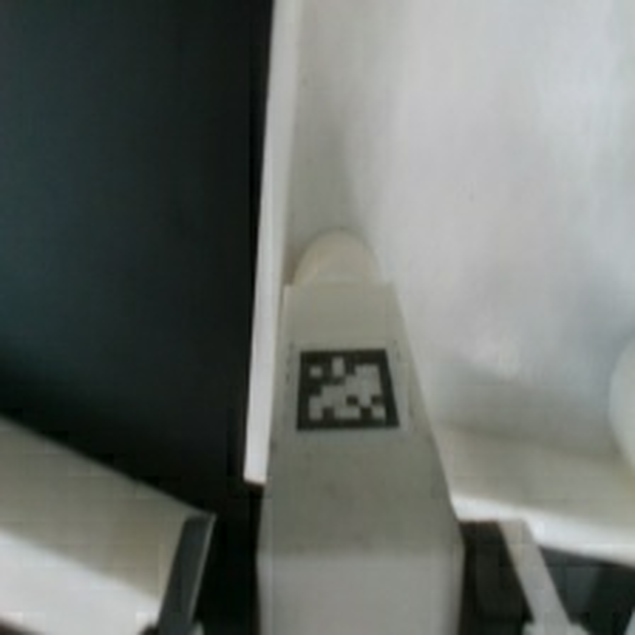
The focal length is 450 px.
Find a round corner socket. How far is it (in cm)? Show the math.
Position in the image: (335, 256)
Opposite edges: (300, 260), (371, 257)
Size in pixels = √((371 - 300)² + (260 - 257)²) = 71 px
Actual size ≈ 2.4 cm
Depth = focal length × actual size / size in pixels = 450 × 2.4 / 71 = 15.2 cm
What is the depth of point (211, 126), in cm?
14.5
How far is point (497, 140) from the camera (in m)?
0.15
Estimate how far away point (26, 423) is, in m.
0.17
